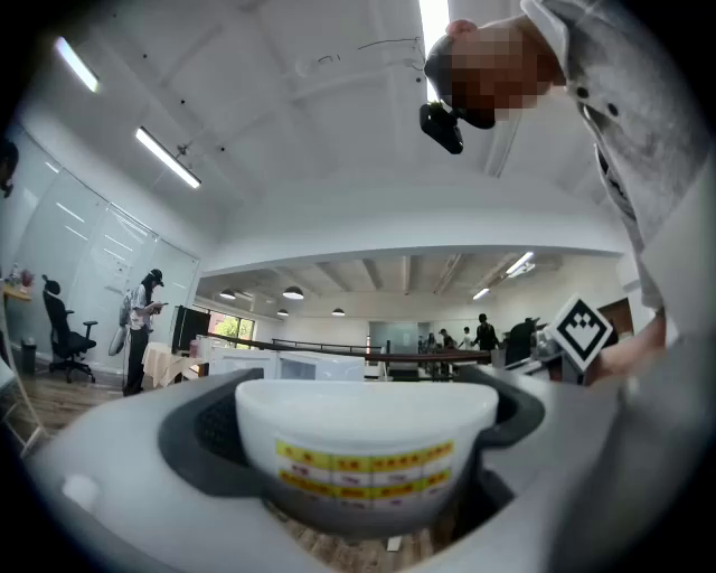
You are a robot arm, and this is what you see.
[request] So is the surface at column 486, row 299 further from the camera than 1200 centimetres, would you say?
[reply] no
[request] So is the surface at column 405, row 172 further from the camera than 90 centimetres, would you say?
[reply] yes
[request] So is the surface at column 397, row 204 further from the camera than 90 centimetres, would you say?
[reply] yes
[request] So is the surface at column 344, row 165 further from the camera than 100 centimetres, would you say?
[reply] yes
[request] So is the surface at column 363, row 198 further from the camera than 94 centimetres, would you say?
[reply] yes
[request] So is the surface at column 310, row 257 further from the camera than 100 centimetres, would you say?
[reply] yes
[request] Give the depth of the surface at column 323, row 141 relative to the camera. Round it. Say it as you would aloud.
[reply] two hundred eight centimetres
[request] For the log: distance between the surface at column 486, row 299 and the surface at column 405, row 172? Round it. Say it as you would aloud.
[reply] five hundred seventy-one centimetres
